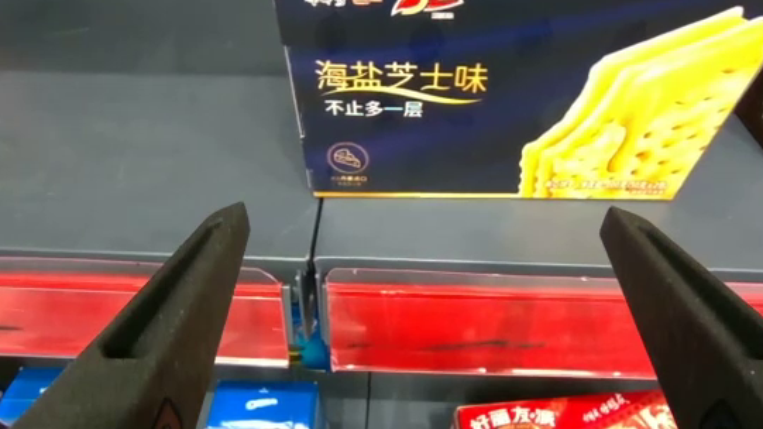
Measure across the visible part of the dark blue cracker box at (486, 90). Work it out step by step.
True size ~ 16.3 cm
Endpoints: (292, 90), (745, 90)
Apparent size = 745 - 292 = 453 px
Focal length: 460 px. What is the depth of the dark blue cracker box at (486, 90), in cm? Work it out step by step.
Distance = focal length * true size / apparent size = 460 * 16.3 / 453 = 16.6 cm
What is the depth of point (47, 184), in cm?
21.5
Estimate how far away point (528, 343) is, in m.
0.189
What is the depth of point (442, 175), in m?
0.197
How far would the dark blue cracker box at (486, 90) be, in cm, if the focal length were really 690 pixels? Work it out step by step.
Distance = focal length * true size / apparent size = 690 * 16.3 / 453 = 24.8 cm
